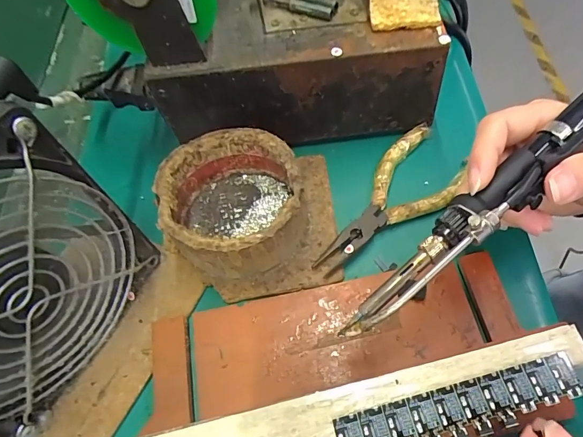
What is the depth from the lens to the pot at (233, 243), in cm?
23.9
